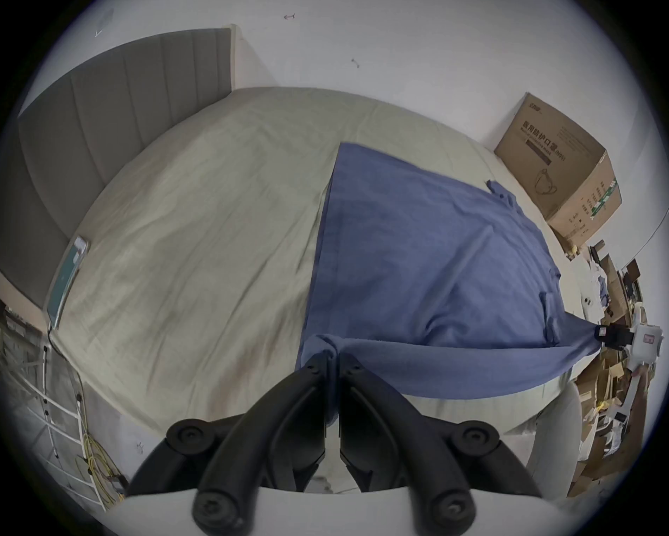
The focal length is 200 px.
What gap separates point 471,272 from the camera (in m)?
0.26

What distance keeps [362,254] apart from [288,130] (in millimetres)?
355

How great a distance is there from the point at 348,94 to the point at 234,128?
0.65 meters

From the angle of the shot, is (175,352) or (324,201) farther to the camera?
(324,201)

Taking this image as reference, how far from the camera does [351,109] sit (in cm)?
53.7

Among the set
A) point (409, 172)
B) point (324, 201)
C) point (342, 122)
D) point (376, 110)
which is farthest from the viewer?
point (376, 110)

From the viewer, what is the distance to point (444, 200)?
330 millimetres

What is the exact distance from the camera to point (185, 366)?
0.451ft

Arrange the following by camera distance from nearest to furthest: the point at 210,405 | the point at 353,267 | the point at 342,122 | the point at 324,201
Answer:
the point at 210,405
the point at 353,267
the point at 324,201
the point at 342,122

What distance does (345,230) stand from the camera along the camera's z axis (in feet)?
0.80

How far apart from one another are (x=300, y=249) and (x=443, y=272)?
0.612ft

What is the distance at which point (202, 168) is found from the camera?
273 mm

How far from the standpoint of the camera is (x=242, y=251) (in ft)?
0.68

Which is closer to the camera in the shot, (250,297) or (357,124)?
(250,297)

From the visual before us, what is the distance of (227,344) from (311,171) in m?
0.28

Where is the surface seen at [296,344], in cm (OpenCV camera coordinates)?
(-3.5, 7.0, 17.0)

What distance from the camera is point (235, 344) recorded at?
0.16 metres

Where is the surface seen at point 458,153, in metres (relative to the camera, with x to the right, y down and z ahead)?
(0.428, -0.395, 0.528)

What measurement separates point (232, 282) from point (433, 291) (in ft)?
0.74

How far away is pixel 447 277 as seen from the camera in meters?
0.24

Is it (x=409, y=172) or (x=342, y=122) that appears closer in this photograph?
(x=409, y=172)

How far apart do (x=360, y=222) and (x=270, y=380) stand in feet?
0.69

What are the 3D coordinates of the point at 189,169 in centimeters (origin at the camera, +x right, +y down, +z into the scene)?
(-26.1, -17.7, 26.9)
